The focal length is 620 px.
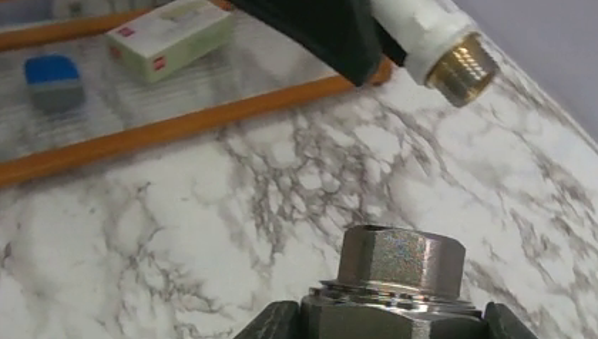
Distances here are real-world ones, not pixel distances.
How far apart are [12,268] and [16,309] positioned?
38mm

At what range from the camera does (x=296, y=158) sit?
24.75 inches

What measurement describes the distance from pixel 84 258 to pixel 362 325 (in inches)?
17.61

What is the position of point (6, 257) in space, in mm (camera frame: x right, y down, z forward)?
(-223, 70, 522)

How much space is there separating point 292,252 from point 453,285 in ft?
1.402

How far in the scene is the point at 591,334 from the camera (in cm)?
51.7

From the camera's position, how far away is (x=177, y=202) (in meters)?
0.575

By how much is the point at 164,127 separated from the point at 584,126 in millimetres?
487

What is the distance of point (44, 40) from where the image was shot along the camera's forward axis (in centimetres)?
68.3

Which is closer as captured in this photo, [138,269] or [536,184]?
[138,269]

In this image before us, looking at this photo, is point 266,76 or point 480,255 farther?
point 266,76

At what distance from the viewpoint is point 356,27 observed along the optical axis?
0.682 feet

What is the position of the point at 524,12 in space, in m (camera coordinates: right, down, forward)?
(0.288, -0.202, 0.776)

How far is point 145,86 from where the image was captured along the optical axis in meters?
0.671

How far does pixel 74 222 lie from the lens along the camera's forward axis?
550 millimetres

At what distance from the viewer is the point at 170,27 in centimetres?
66.2

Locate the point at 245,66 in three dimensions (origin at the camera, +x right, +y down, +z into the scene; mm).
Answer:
(-54, -111, 715)

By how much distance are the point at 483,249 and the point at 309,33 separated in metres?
0.413

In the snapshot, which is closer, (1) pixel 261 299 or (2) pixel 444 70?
(2) pixel 444 70

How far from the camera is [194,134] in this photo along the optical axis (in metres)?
0.636

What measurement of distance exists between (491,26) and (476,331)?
785mm

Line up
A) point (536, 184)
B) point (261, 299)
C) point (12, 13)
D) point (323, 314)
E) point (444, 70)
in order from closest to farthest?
point (323, 314) → point (444, 70) → point (261, 299) → point (536, 184) → point (12, 13)

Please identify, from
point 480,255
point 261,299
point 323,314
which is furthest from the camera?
point 480,255
